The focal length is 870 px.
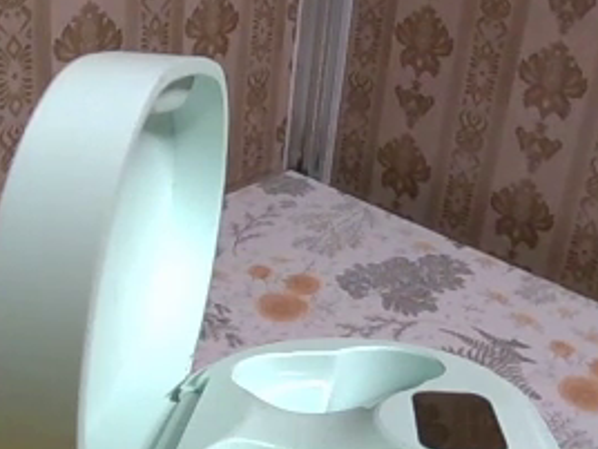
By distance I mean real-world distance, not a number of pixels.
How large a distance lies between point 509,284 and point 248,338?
24.9cm

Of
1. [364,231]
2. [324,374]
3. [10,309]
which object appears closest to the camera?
[10,309]

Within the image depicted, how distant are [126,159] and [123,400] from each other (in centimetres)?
3.1

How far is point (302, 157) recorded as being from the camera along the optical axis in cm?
97.5

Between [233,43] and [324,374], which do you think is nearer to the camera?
[324,374]

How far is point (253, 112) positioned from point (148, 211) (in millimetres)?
827

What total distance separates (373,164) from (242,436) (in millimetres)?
878

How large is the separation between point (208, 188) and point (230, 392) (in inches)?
1.05

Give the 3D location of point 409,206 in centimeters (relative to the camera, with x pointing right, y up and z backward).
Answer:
(11.9, 2.0, -93.4)

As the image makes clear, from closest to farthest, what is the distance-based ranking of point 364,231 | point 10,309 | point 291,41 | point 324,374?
point 10,309, point 324,374, point 364,231, point 291,41

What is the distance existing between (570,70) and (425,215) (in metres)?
0.23

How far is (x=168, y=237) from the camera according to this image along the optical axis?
0.10m

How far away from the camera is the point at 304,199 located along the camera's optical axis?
87.4 centimetres

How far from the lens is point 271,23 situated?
2.902 ft

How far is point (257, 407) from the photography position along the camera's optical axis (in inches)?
3.46

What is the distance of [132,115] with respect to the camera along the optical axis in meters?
0.06

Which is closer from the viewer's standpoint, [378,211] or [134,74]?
[134,74]

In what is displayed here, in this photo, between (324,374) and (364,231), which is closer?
(324,374)

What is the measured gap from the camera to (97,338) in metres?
0.08

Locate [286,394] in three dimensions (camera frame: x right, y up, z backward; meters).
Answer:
(-0.001, -0.020, -0.102)

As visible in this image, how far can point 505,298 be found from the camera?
0.74 metres

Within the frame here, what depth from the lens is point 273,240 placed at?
0.79 m

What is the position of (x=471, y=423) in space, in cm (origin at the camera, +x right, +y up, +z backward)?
(1.7, -1.9, -8.5)
